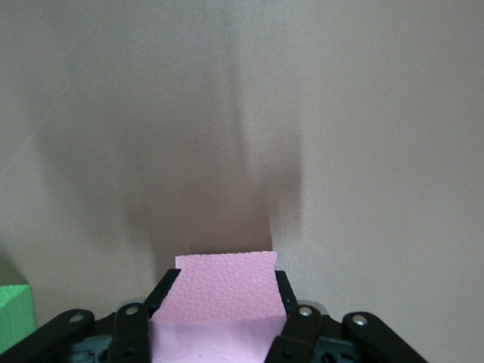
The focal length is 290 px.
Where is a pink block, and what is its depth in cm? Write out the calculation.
Pixel: (221, 314)
Opposite edges: (160, 307), (283, 307)
Apparent span = 283 − 160 = 123 px
Physical span ≈ 5.1 cm
Distance from the camera = focal length × physical span / apparent span = 290 × 5.1 / 123 = 12.0 cm
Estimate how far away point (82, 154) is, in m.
0.158
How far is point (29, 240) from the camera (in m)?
0.166
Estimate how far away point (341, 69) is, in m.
0.158
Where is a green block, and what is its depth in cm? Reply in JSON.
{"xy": [17, 317], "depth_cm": 16.2}
